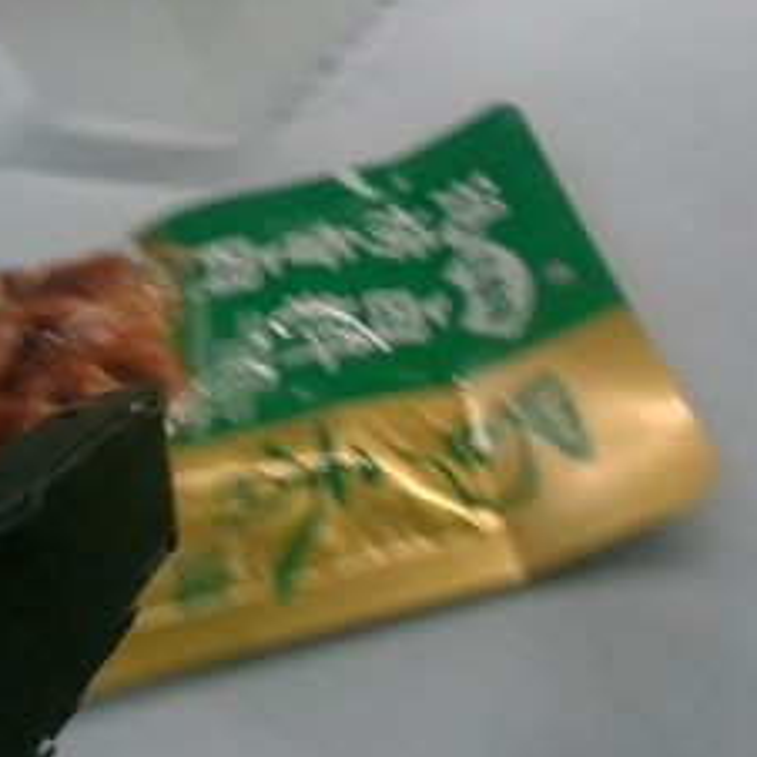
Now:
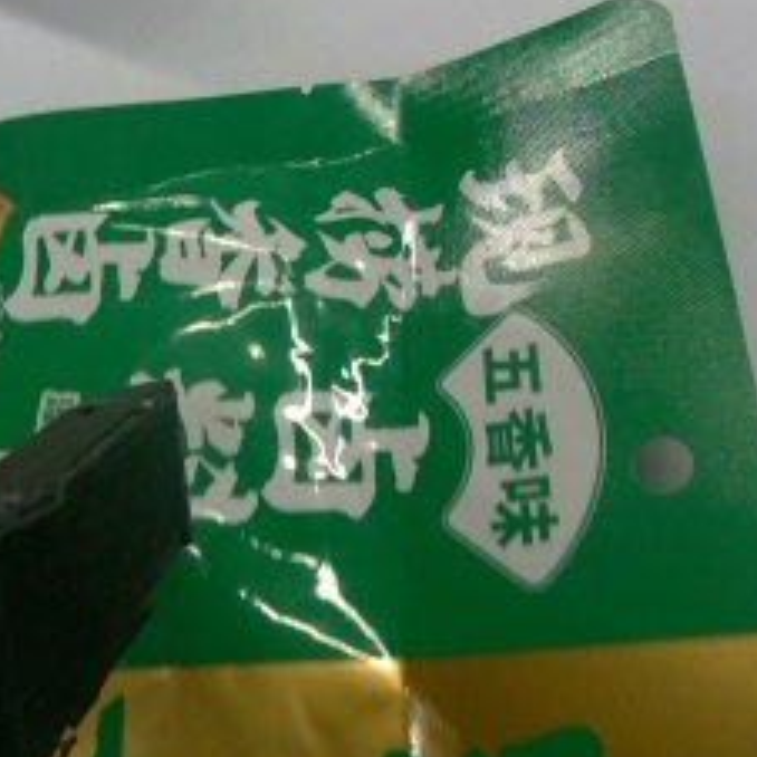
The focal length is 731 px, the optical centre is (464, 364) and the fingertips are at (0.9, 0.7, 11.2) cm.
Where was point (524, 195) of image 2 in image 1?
[463, 193]
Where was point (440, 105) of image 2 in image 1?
[408, 165]
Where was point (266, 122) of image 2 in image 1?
[319, 188]
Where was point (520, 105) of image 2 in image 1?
[450, 157]
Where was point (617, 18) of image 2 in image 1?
[490, 110]
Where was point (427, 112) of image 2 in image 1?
[402, 169]
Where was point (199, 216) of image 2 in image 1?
[299, 232]
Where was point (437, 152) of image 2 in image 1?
[412, 185]
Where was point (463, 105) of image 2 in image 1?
[421, 162]
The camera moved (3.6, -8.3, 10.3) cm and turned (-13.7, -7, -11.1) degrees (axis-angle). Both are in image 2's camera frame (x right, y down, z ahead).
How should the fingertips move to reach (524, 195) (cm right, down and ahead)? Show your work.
In image 1: (463, 193)
Lens distortion: small
With the camera's turn undone = (463, 193) rotated by (13.7, 7, 11.1) degrees = (611, 4)
Shift in y = 4 - 195 = -191 px
Pixels from centre = 4 - 364 = -360 px
Depth = (focal length × move down - pixels from centre × move ahead) / shift = (731 × (-8.3) - (-360) × 10.3) / (-191) = (-6067.3 - (-3708)) / (-191) = -2359.3 / (-191) = 12.4 cm
Right of the camera = (x - centre x) × depth / focal length = (524 - 464) × 12.4 / 731 = 1.0 cm
Down from the camera = (y - centre y) × depth / focal length = (195 - 364) × 12.4 / 731 = -2.9 cm
Offset = (right, down, depth) - fingertips = (1.0, -2.9, 12.4) - (0.9, 0.7, 11.2) = (0.1, -3.6, 1.2) cm
Would closing now pinch that exact spot? no
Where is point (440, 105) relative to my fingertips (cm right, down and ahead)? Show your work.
In image 1: (408, 165)
Lens distortion: small
With the camera's turn undone = (408, 165) rotated by (13.7, 7, 11.1) degrees = (558, -39)
Shift in y = -39 - 105 = -144 px
Pixels from centre = -39 - 364 = -403 px
Depth = (focal length × move down - pixels from centre × move ahead) / shift = (731 × (-8.3) - (-403) × 10.3) / (-144) = (-6067.3 - (-4150.9)) / (-144) = -1916.4 / (-144) = 13.3 cm
Right of the camera = (x - centre x) × depth / focal length = (440 - 464) × 13.3 / 731 = -0.4 cm
Down from the camera = (y - centre y) × depth / focal length = (105 - 364) × 13.3 / 731 = -4.7 cm
Offset = (right, down, depth) - fingertips = (-0.4, -4.7, 13.3) - (0.9, 0.7, 11.2) = (-1.3, -5.4, 2.1) cm
Would closing now pinch that exact spot? no
